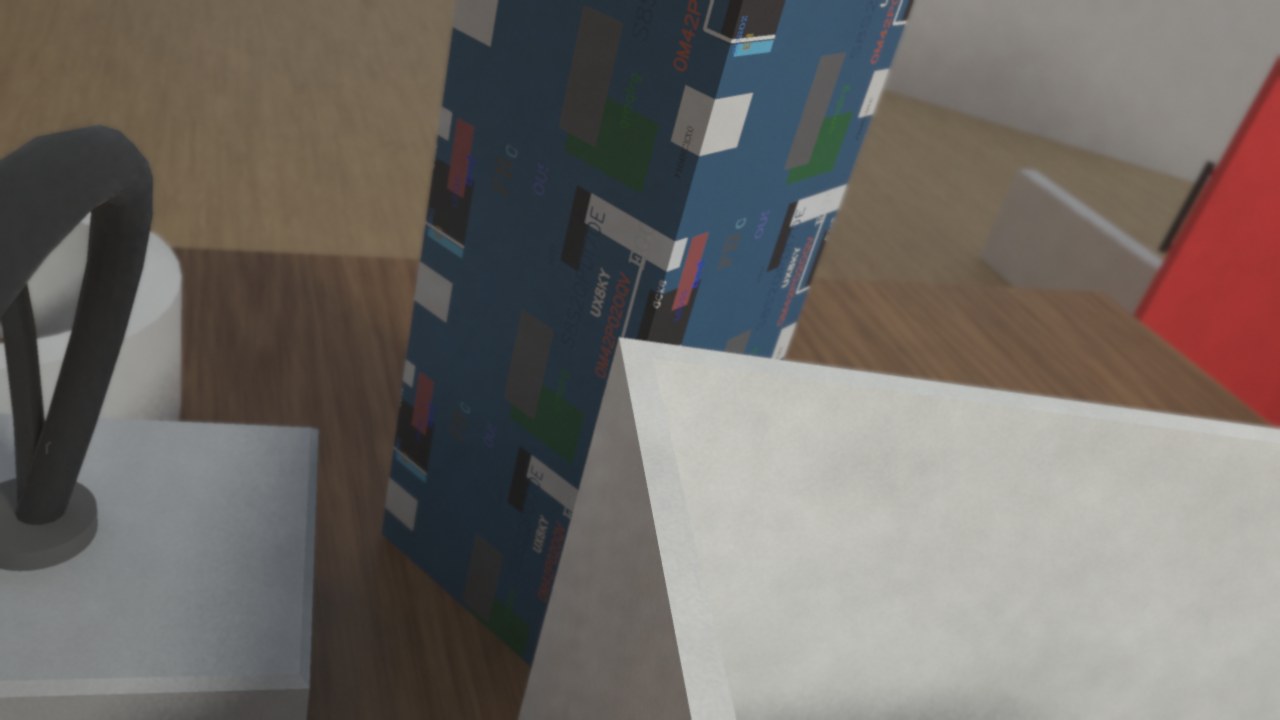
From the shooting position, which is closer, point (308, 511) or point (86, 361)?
point (86, 361)

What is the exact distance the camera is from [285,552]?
0.228 meters

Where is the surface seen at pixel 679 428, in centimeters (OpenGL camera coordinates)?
(0.8, -1.4, -21.3)

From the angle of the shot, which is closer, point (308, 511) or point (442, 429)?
point (308, 511)

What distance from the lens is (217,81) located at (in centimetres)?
211.3

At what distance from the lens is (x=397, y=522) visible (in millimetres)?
306

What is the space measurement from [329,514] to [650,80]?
17.9 centimetres

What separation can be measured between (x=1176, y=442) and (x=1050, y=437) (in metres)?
0.030

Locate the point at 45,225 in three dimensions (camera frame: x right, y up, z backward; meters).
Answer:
(-0.052, 0.012, -0.092)

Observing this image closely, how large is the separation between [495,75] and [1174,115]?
3.427m

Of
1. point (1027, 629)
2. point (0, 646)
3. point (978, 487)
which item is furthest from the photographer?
point (1027, 629)

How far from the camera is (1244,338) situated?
1.369 meters

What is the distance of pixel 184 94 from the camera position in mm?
2022

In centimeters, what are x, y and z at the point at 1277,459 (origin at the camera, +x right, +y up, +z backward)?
(14.5, -2.3, -23.9)

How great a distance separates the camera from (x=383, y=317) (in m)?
0.415

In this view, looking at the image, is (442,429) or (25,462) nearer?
(25,462)

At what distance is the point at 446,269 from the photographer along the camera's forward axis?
0.260m

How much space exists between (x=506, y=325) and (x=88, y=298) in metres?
0.093

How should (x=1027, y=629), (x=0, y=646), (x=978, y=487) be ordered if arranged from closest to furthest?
(x=0, y=646)
(x=978, y=487)
(x=1027, y=629)

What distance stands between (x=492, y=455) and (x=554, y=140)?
3.41 inches

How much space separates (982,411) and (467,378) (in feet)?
0.410

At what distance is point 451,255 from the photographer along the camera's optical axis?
0.257 metres

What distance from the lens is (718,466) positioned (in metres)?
0.220
